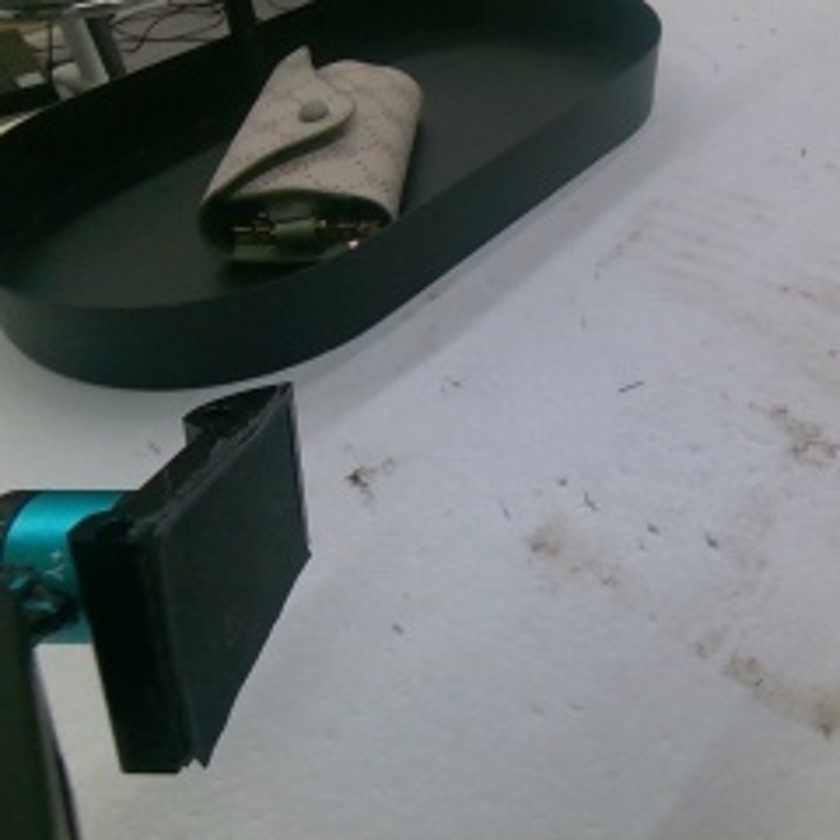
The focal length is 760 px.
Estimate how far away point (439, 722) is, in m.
0.148
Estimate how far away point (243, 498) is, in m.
0.087
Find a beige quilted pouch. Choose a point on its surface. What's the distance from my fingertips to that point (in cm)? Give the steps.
Where the fingertips would meet: at (587, 463), depth ≈ 11.2 cm
Beige quilted pouch: at (309, 180), depth ≈ 24.2 cm
Forward = object depth − fingertip depth = 24.2 − 11.2 = 13.0 cm
Right of the fingertips ≈ -7.6 cm
Down from the fingertips ≈ -8.3 cm
Straight-line distance = √(forward² + right² + down²) = √(13.0² + (-7.6)² + (-8.3)²) = 17.2 cm
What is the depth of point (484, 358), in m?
0.222
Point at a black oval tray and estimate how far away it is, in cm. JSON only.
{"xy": [148, 285], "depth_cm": 24.6}
